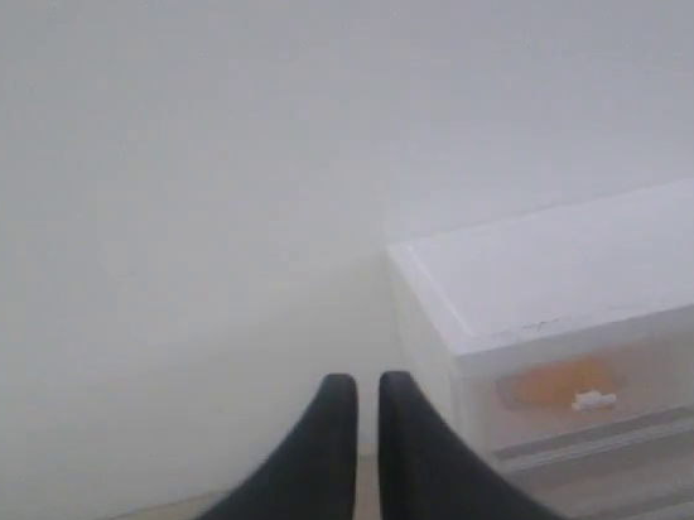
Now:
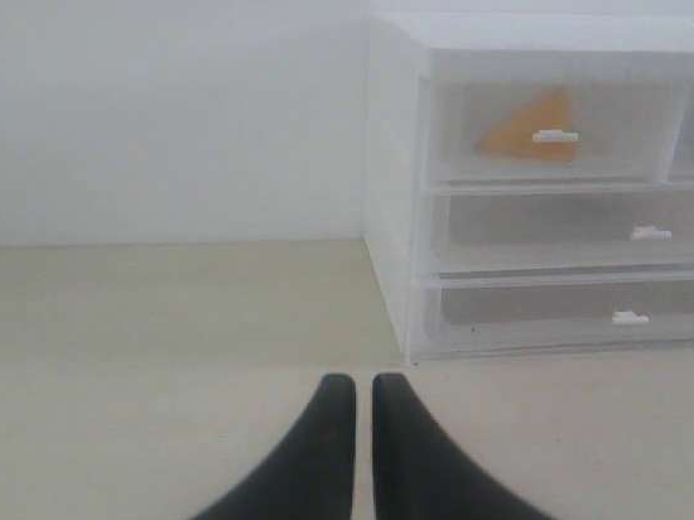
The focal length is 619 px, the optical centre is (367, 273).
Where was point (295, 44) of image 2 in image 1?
[320, 290]
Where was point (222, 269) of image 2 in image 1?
out of view
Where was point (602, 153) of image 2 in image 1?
[644, 398]
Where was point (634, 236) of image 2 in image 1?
out of view
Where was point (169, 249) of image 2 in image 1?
hidden
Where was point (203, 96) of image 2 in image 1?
[242, 353]
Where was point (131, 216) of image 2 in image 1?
[191, 474]
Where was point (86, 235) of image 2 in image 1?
[151, 500]
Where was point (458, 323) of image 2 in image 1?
out of view
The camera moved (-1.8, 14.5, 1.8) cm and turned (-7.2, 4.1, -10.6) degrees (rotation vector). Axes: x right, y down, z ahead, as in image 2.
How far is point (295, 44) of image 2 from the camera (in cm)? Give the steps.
In image 1: (320, 290)
Lens distortion: small
Corrected for the turn = (320, 290) rotated by (7.2, -4.1, 10.6) degrees = (280, 199)
Shift in y = 199 − 44 = 155 px
Pixels from centre = 199 − 273 = -74 px
Depth = (focal length × move down − pixels from centre × move ahead) ÷ shift = (619 × 14.5 − (-74) × 1.8) ÷ 155 = (8975.5 − (-133.2)) ÷ 155 = 9108.7 ÷ 155 = 58.8 cm
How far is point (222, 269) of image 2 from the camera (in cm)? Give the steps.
In image 1: out of view, so can't triangulate
Estimated depth ≈ 58.0 cm
